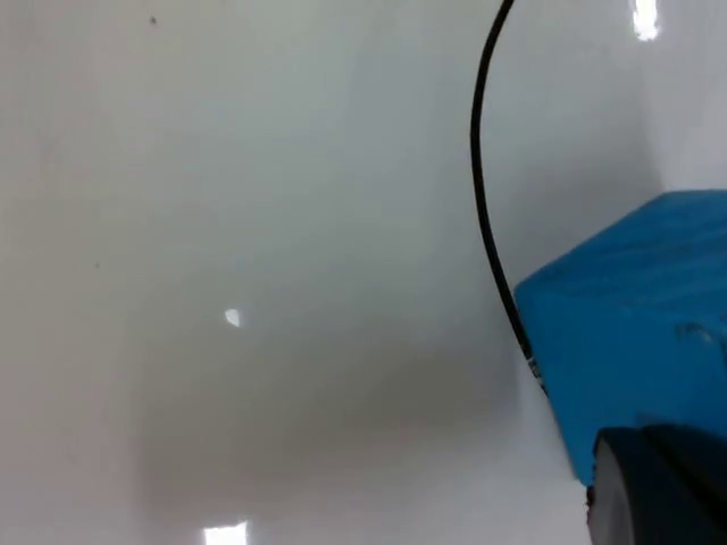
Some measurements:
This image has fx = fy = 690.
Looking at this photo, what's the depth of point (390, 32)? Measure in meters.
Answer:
0.144 meters.
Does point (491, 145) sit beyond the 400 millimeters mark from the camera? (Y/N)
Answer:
N.
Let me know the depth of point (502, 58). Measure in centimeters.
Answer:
15.3 centimeters.
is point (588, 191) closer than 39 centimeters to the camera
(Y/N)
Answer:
Y.
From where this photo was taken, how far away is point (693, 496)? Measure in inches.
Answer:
3.7 inches.
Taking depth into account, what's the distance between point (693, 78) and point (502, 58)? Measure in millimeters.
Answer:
60 millimeters.
